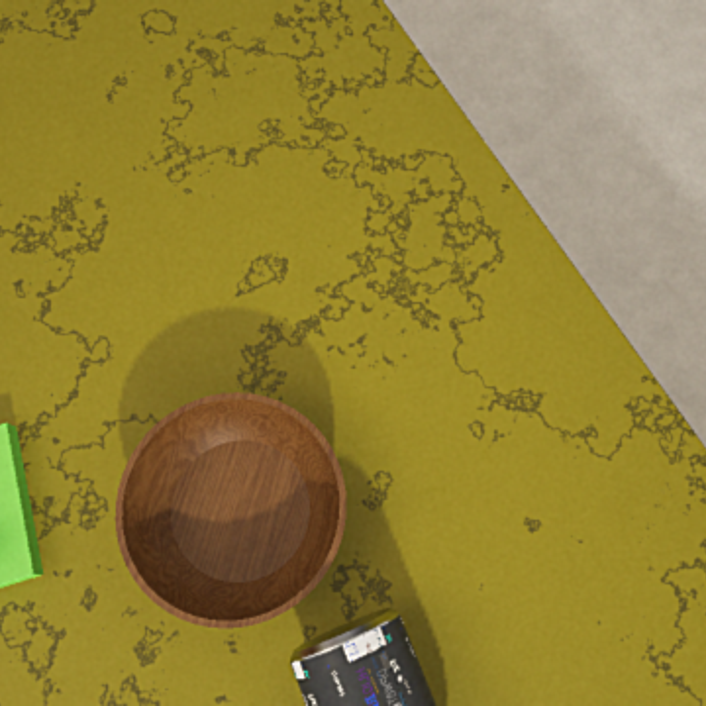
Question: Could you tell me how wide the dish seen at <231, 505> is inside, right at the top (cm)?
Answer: 14.1 cm

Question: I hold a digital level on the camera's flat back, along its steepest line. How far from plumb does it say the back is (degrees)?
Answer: 74°

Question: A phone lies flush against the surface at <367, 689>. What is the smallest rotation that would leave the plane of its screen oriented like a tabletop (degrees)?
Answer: 5°

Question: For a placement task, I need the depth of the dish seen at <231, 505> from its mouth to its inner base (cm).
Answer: 4.1 cm

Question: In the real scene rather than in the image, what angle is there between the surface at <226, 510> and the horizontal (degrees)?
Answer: 0°

